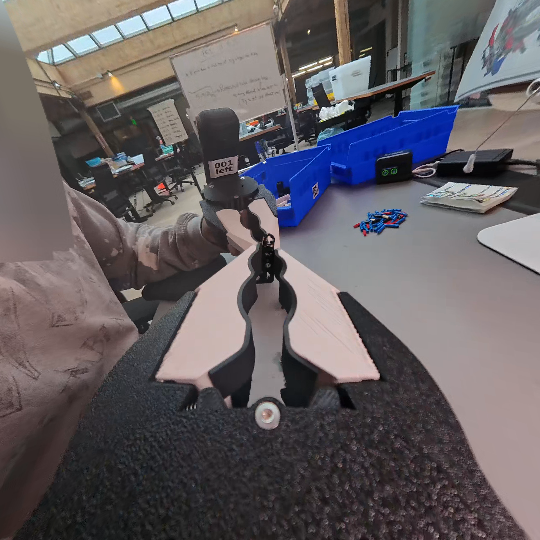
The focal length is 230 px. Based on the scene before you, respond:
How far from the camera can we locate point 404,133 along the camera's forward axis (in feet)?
1.78

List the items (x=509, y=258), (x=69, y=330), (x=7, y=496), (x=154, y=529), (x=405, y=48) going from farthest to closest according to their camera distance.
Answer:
1. (x=405, y=48)
2. (x=509, y=258)
3. (x=69, y=330)
4. (x=7, y=496)
5. (x=154, y=529)

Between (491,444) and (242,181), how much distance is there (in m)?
0.34

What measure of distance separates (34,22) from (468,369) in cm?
649.8

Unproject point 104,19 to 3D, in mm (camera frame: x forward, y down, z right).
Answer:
(3712, -4104, -2707)

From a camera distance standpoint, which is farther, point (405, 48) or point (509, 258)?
point (405, 48)

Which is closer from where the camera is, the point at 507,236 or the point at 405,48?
the point at 507,236

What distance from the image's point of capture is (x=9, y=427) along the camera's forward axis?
0.17 meters

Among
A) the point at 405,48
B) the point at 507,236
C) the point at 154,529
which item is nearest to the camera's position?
the point at 154,529

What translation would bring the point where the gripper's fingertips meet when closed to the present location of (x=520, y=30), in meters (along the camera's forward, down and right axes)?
(0.074, -0.225, 0.250)

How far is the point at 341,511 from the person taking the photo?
0.04 metres

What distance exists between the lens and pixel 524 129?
7.847ft

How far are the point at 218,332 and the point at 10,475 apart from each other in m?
0.24

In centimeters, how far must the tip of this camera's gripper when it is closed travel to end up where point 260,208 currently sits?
13.8

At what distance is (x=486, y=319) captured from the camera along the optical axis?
0.21m

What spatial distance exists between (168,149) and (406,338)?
19.630ft

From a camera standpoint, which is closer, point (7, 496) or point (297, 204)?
point (7, 496)

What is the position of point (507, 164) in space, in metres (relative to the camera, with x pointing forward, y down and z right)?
(0.434, -0.203, 0.455)

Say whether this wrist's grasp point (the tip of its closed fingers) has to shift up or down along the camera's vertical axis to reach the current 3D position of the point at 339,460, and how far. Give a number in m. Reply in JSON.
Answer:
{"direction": "down", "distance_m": 0.052}

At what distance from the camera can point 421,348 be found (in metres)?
0.21

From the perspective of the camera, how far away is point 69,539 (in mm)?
36

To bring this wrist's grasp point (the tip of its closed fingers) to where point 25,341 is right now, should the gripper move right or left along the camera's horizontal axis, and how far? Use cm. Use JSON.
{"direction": "left", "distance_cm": 21.5}

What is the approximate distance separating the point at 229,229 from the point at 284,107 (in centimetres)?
248.9

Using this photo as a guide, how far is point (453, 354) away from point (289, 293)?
0.19 meters

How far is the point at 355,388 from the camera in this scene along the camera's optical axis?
61 mm

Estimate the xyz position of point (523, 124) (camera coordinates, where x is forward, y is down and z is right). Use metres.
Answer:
(2.552, -1.642, 2.853)

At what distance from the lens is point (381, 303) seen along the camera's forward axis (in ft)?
0.87
